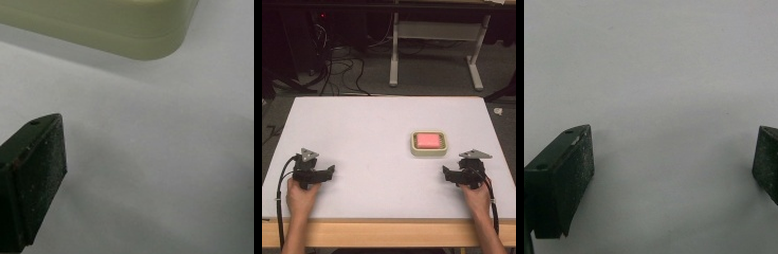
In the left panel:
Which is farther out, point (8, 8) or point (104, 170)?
point (8, 8)
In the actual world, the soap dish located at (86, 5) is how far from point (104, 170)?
about 70 mm
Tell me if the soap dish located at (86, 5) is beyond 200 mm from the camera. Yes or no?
no
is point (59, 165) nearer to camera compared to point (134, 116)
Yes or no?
yes
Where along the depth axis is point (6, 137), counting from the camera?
about 119 mm
